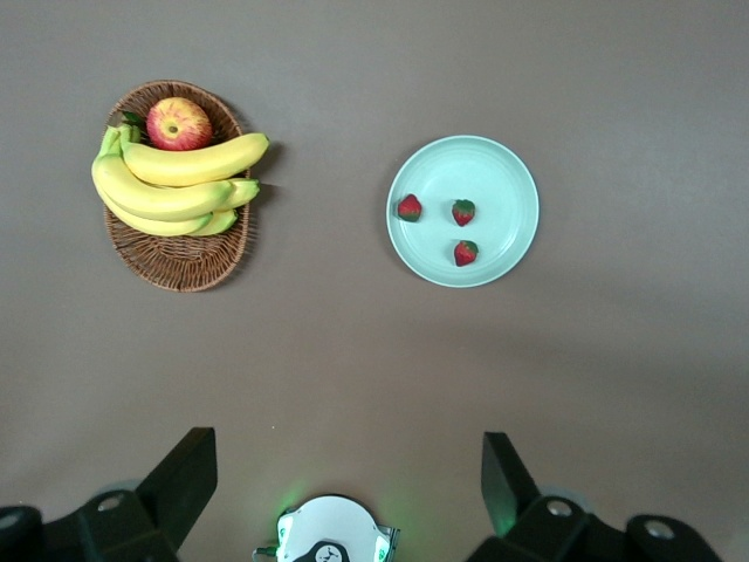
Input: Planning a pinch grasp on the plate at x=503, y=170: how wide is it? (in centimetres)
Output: 20.0 cm.
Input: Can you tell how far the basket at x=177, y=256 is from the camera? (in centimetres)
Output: 65.8 cm.
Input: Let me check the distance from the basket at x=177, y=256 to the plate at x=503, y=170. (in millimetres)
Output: 475 mm.
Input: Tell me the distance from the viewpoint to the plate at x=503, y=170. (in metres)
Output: 0.594 m.
